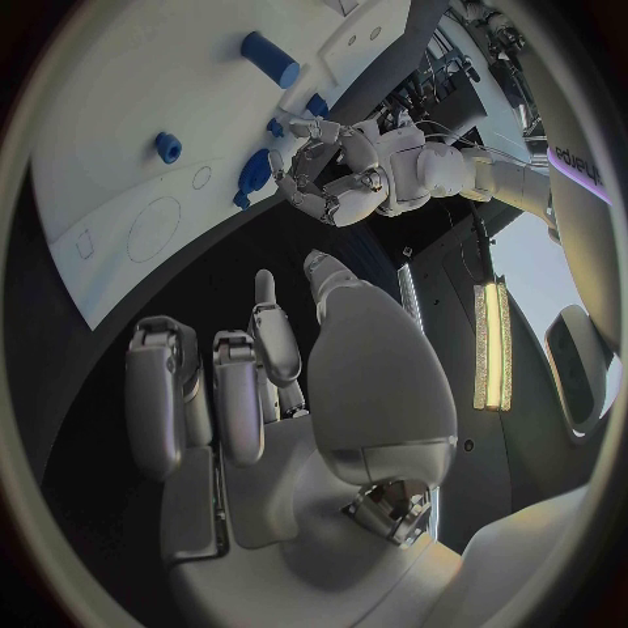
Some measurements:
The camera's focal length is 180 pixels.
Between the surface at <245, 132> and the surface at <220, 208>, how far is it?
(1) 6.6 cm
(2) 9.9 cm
(2)
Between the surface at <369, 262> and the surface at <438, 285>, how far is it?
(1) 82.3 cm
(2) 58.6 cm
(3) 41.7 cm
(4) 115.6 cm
(4)
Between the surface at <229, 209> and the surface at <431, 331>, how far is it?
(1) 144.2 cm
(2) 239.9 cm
(2)
